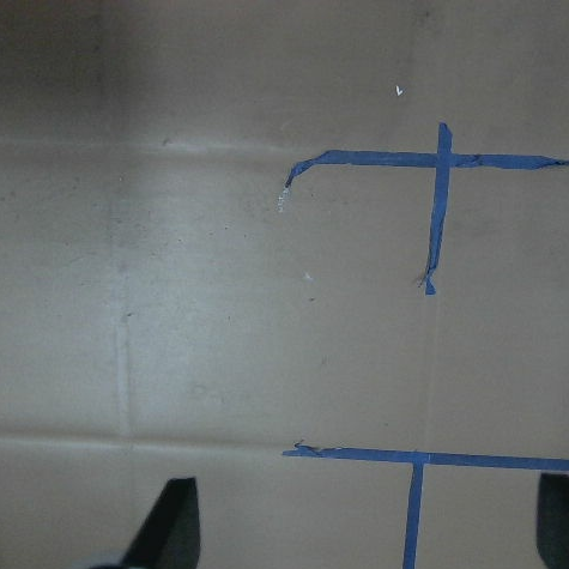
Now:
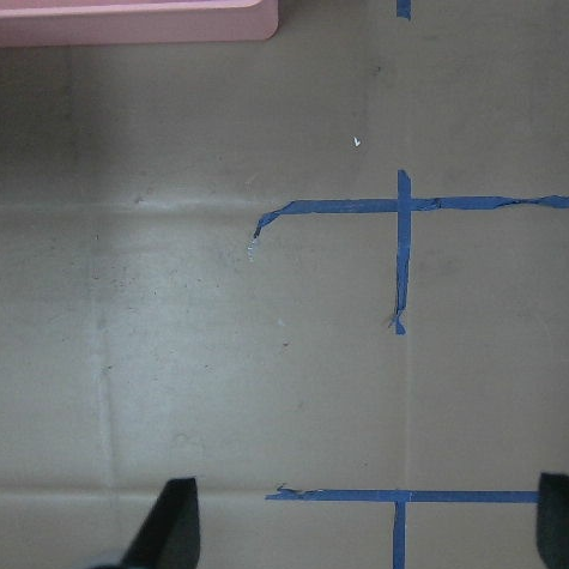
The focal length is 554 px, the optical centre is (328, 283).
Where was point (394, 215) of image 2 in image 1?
[432, 170]
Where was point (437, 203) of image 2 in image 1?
[478, 159]
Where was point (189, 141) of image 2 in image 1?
[223, 82]
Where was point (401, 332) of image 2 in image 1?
[431, 292]
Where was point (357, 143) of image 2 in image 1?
[399, 92]
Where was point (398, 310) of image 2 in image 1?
[429, 270]
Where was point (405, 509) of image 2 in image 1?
[423, 471]
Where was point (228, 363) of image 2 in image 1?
[251, 316]
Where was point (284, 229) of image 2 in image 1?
[317, 179]
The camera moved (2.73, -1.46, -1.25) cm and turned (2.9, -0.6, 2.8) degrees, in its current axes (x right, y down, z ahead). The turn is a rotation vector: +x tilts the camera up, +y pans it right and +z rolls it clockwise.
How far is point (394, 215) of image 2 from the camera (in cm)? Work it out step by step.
Match in image 1: (432, 170)
Lens distortion: small
Without the rotation = (432, 170) rotated by (-2.9, 0.6, -2.8) degrees = (432, 194)
Parallax in x = 432 - 394 = 38 px
Pixels from centre = 432 - 328 = 104 px
Depth = (focal length × move right - pixels from centre × move ahead) / parallax = (554 × 2.73 - 104 × (-1.25)) / 38 = (1512.42 - (-130)) / 38 = 1642.42 / 38 = 43.2 cm
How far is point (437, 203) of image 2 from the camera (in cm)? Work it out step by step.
Match in image 1: (478, 159)
Lens distortion: small
Without the rotation = (478, 159) rotated by (-2.9, 0.6, -2.8) degrees = (477, 181)
Parallax in x = 477 - 437 = 40 px
Pixels from centre = 477 - 328 = 149 px
Depth = (focal length × move right - pixels from centre × move ahead) / parallax = (554 × 2.73 - 149 × (-1.25)) / 40 = (1512.42 - (-186.25)) / 40 = 1698.67 / 40 = 42.5 cm
